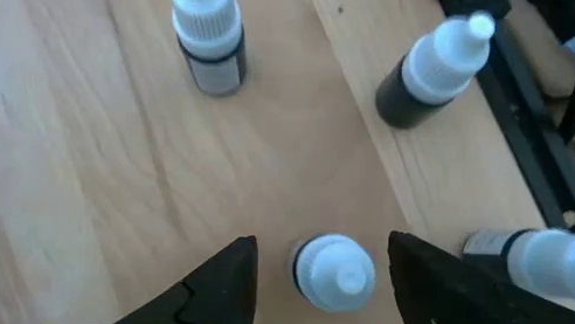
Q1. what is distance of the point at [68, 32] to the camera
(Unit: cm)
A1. 12.5 centimeters

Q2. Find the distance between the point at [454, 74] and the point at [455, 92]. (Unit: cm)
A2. 0.7 centimeters

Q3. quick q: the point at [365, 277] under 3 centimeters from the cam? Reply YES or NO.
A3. NO

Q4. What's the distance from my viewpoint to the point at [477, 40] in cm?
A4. 8.4 centimeters

